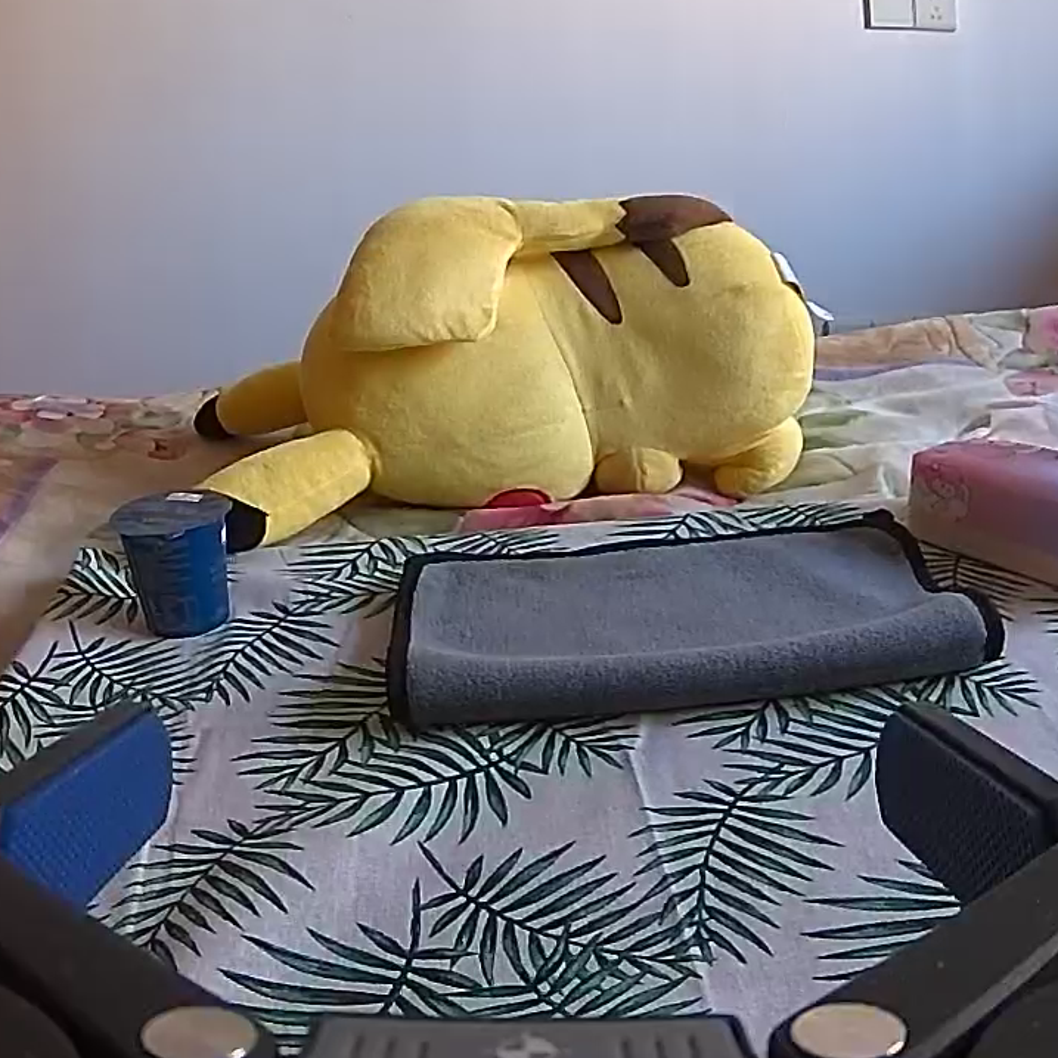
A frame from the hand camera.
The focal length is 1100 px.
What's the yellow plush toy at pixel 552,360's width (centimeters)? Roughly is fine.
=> 22 cm
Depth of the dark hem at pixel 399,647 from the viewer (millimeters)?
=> 515 mm
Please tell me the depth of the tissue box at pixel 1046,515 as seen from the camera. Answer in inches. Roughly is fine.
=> 22 in
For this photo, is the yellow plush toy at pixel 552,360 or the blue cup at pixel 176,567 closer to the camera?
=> the blue cup
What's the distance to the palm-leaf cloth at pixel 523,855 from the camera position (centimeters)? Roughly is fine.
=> 38 cm
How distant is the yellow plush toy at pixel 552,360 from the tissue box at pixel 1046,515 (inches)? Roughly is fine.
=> 14 in
